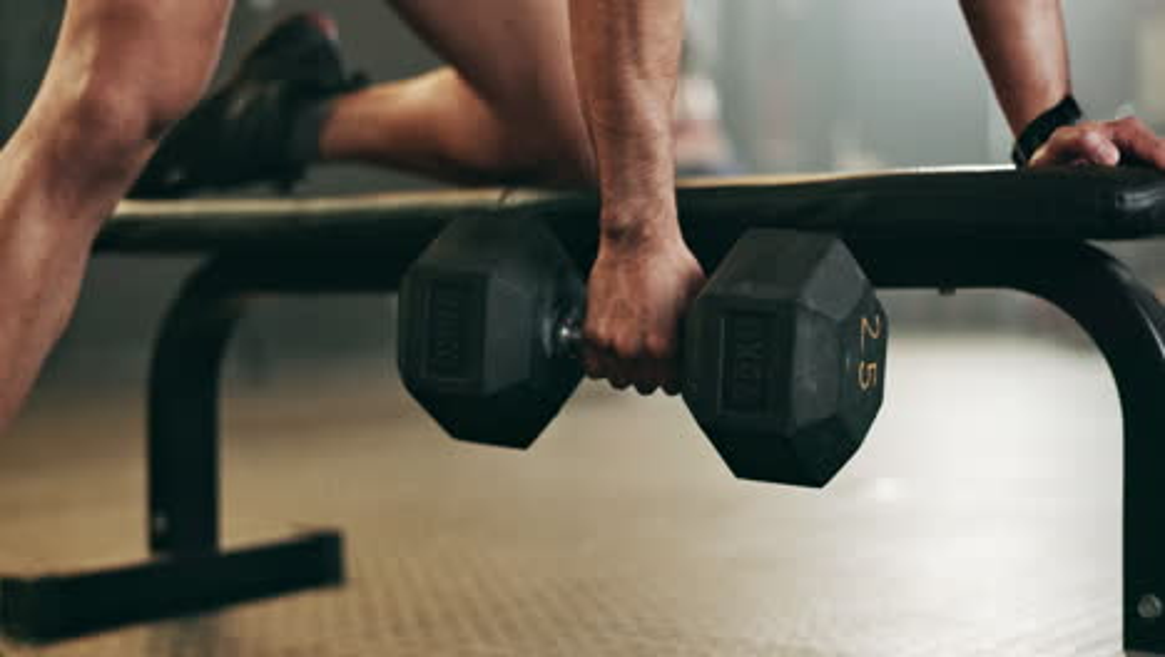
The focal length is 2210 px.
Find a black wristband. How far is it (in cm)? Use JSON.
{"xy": [1044, 130], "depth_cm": 174.9}
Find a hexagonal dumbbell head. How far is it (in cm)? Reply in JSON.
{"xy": [785, 357], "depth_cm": 149.4}
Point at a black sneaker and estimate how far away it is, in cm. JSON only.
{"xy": [257, 115], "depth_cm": 211.1}
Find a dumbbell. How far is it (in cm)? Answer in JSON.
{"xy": [733, 347], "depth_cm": 151.8}
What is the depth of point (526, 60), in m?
1.946
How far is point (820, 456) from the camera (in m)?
1.536
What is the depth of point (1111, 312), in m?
1.527
